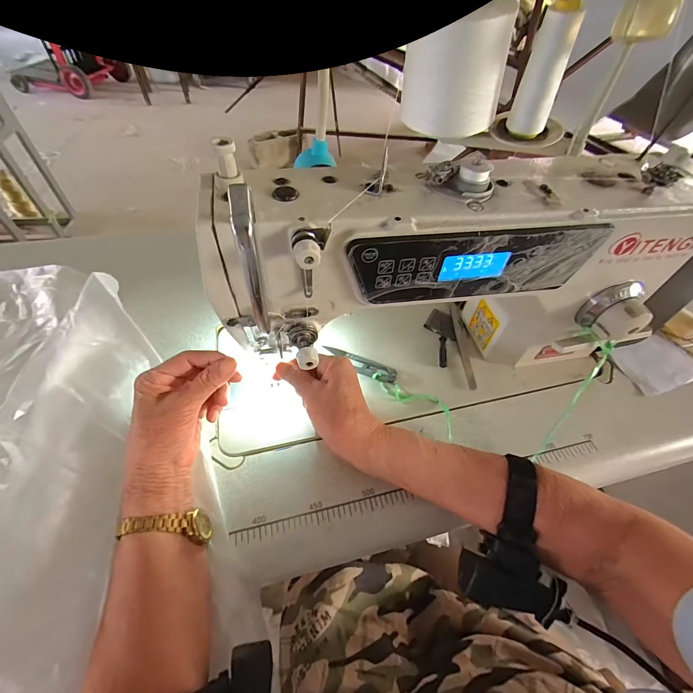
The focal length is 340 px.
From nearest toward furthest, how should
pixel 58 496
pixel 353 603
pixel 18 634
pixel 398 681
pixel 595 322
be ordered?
pixel 18 634, pixel 58 496, pixel 595 322, pixel 398 681, pixel 353 603

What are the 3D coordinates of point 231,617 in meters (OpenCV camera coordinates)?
(-0.089, 0.212, 0.277)

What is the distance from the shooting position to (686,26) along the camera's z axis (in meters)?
1.18

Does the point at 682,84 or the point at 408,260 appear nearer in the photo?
the point at 408,260

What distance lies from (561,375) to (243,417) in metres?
0.39

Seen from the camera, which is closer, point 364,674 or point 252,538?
point 252,538

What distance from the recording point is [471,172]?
0.24 meters

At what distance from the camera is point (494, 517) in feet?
0.89

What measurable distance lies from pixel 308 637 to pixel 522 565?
282 mm

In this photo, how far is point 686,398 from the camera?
15.12 inches

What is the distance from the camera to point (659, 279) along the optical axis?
0.31m

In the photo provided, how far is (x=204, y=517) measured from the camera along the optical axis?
292 millimetres

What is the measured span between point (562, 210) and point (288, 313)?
0.724 ft

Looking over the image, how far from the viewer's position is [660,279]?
0.31 m

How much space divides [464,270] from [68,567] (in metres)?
0.37

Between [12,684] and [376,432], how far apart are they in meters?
0.27

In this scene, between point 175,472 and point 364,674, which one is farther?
point 364,674

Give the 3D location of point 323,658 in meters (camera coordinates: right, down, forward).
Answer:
(-0.024, 0.350, 0.395)

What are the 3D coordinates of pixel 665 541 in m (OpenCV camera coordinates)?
(0.221, 0.134, 0.232)

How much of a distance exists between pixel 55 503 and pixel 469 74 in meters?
0.68

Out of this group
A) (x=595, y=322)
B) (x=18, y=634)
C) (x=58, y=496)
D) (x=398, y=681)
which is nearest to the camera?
(x=18, y=634)

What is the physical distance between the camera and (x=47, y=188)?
4.781 ft

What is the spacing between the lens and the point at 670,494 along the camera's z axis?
1.845 feet
